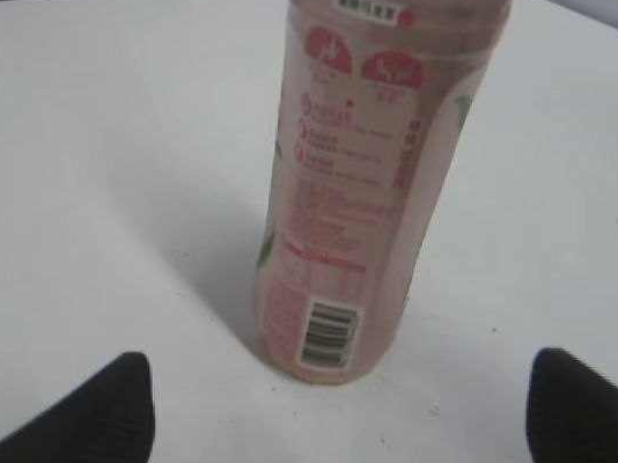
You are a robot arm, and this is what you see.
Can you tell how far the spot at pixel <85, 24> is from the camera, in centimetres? About 42.8 cm.
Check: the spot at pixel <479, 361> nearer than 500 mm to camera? Yep.
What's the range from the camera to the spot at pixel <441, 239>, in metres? About 0.305 m.
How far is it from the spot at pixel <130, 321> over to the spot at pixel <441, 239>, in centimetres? About 16.3 cm.
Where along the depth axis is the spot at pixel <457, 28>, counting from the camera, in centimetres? About 13.7 cm.
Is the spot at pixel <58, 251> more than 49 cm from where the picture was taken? Nope.
